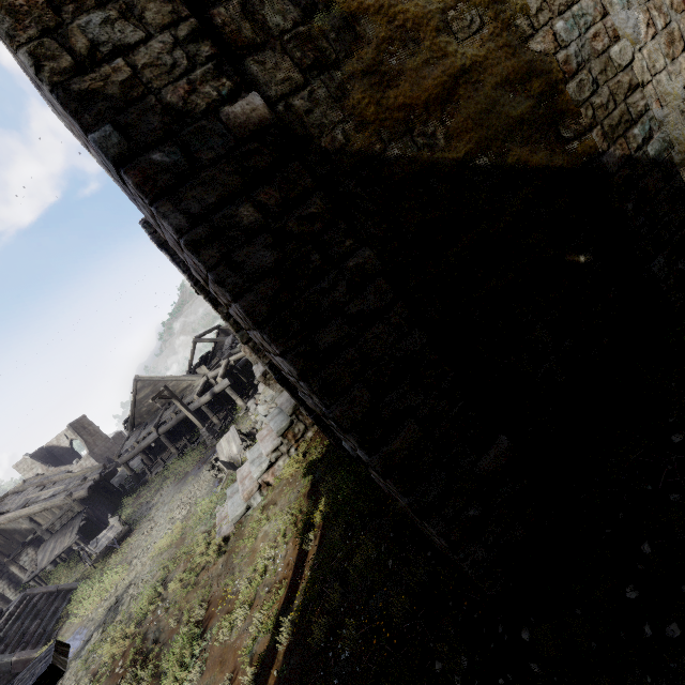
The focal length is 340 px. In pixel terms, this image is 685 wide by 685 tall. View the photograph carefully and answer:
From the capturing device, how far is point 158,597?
10.8 m

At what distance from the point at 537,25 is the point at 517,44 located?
0.25 metres

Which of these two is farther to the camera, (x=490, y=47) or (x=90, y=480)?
(x=90, y=480)

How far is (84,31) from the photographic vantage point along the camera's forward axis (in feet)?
8.54

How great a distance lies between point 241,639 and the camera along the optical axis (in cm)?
755

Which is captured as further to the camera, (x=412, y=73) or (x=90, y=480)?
(x=90, y=480)

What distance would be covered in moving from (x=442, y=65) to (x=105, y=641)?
16333 mm

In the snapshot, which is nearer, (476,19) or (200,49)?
(200,49)

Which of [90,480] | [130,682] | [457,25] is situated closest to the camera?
[457,25]

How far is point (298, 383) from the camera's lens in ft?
12.5

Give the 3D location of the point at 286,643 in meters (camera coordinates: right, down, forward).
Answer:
(-1.06, 5.69, 6.46)

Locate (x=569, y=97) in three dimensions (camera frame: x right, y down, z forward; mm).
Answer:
(2776, -2985, 4180)

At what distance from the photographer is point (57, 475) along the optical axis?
26.3m

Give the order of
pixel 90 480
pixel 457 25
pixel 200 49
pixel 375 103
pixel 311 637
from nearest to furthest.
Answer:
pixel 200 49
pixel 375 103
pixel 457 25
pixel 311 637
pixel 90 480

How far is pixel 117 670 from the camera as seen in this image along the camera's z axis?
9.05 meters

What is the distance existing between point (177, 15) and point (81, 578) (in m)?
23.0

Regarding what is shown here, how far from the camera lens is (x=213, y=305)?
761cm

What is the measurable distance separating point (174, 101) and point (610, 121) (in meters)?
5.18

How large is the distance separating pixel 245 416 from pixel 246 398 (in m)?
3.01

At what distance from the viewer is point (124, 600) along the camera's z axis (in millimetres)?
12008

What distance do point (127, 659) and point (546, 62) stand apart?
15.4 m

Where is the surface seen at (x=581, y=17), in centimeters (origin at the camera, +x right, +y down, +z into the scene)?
(295, -400, 422)

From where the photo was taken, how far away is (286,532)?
30.0ft
